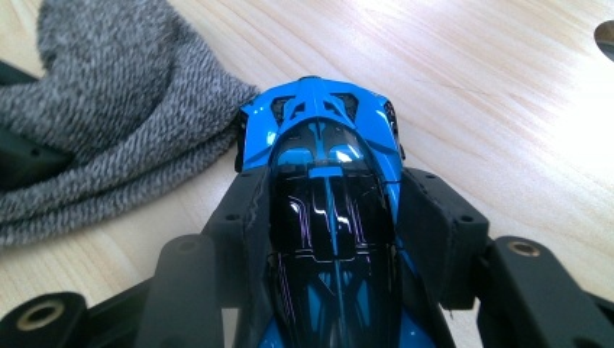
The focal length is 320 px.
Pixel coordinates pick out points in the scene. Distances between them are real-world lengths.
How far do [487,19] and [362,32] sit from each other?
82 millimetres

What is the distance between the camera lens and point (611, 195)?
144 mm

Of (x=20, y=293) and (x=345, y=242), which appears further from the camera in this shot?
(x=20, y=293)

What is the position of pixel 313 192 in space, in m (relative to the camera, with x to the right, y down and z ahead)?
(0.002, 0.005, 0.088)

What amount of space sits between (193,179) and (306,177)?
0.072 metres

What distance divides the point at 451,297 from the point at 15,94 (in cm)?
14.8

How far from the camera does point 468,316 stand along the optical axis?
0.108 m

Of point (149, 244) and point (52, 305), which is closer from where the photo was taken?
point (52, 305)

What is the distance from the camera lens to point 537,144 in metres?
0.156

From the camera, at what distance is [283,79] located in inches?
6.76

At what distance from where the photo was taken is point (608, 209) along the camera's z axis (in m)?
0.141

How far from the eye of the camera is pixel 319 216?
8.5cm

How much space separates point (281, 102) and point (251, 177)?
0.046 m

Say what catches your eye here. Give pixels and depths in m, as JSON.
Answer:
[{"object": "cloth", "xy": [109, 102], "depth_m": 0.115}]

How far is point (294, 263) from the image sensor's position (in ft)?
0.269

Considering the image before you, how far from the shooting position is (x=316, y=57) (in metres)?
0.180

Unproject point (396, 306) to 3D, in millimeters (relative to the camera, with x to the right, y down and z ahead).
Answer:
(23, 34, 81)

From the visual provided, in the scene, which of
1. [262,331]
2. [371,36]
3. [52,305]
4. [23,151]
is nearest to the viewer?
[52,305]
